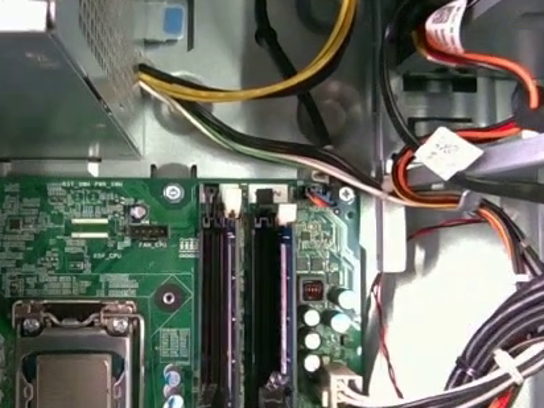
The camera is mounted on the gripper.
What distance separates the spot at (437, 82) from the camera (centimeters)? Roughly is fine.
It's about 24 cm away.
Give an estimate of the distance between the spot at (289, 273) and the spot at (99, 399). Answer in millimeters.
Best guess: 91 mm.
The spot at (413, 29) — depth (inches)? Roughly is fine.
Roughly 8 in.
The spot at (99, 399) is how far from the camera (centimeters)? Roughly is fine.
About 20 cm.
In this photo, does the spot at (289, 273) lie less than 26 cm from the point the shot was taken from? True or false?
true
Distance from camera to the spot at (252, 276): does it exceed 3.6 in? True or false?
true
